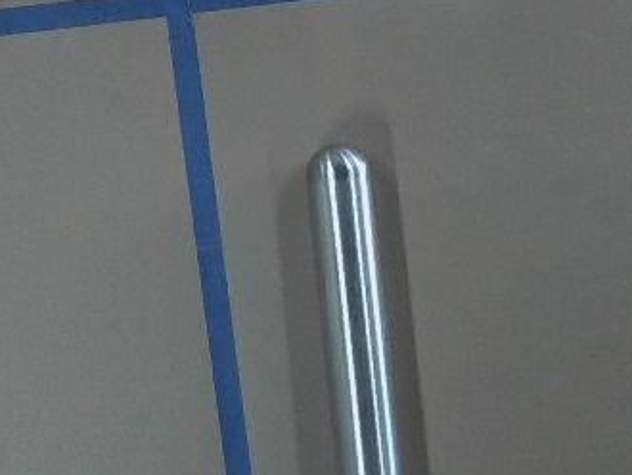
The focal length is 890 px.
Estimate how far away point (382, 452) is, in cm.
33.8
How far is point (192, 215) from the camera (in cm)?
33.5
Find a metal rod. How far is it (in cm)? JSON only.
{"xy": [347, 244], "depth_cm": 33.1}
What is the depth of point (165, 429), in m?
0.340
